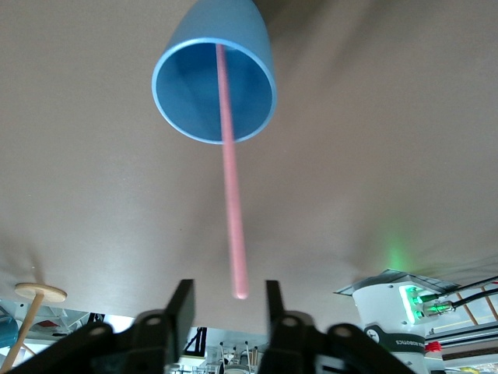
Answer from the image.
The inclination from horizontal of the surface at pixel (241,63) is 66°.
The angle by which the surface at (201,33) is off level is 87°.
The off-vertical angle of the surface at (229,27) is 5°.
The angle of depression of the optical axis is 37°.
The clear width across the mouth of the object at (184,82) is 7.3 centimetres.
